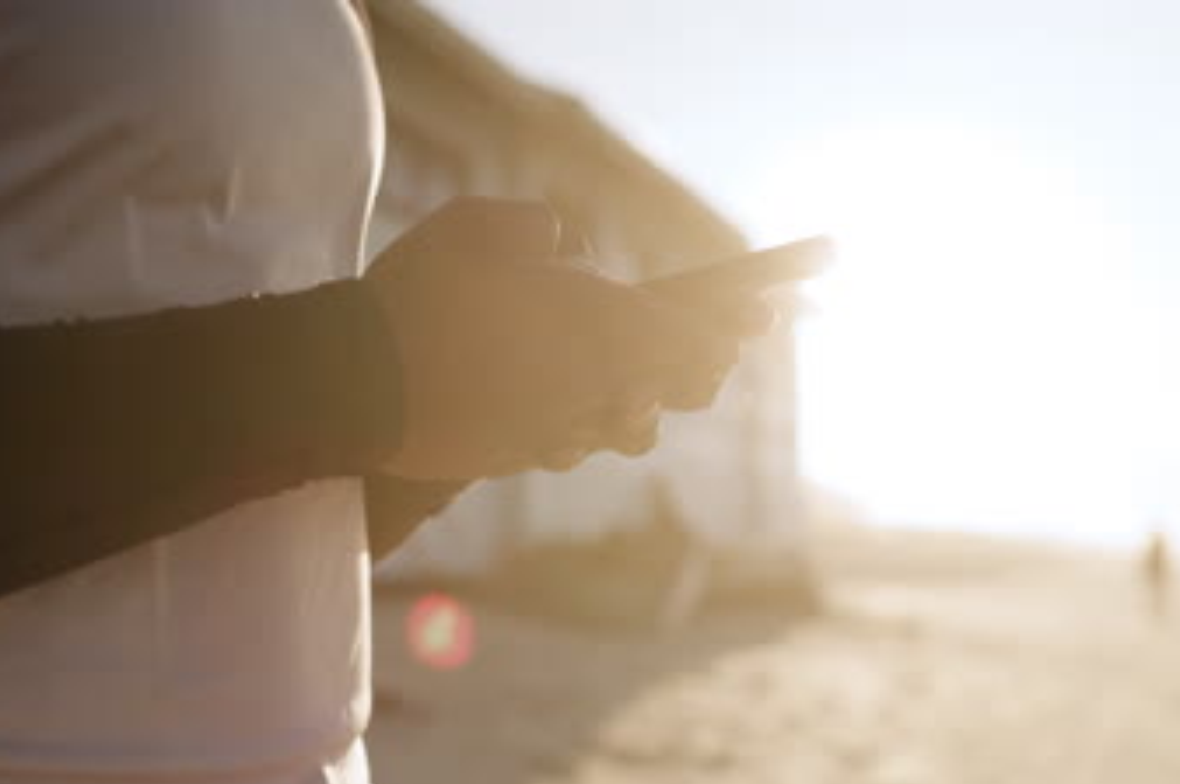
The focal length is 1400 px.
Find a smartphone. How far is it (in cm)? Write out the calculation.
Pixel: (751, 271)
Endpoints: (649, 288), (831, 253)
Size in pixels = sqrt((831 - 649)**2 + (288 - 253)**2) = 185 px
True size ~ 8.0 cm
Distance from the camera = focal length * true size / size in pixels = 1400 * 8.0 / 185 = 60.5 cm
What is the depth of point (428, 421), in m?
0.484
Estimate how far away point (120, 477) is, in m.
0.445
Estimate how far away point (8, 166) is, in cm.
47.1
